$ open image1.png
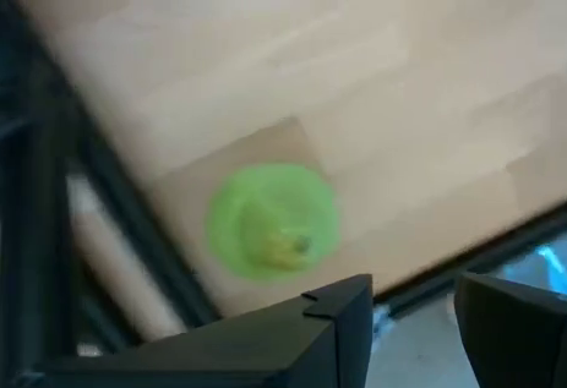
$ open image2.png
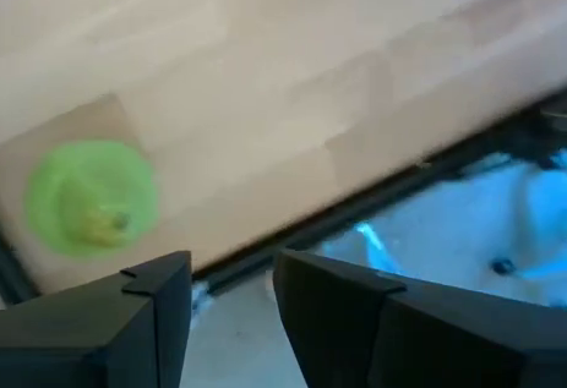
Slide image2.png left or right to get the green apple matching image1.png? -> right
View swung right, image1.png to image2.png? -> yes
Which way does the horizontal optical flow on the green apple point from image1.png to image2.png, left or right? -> left
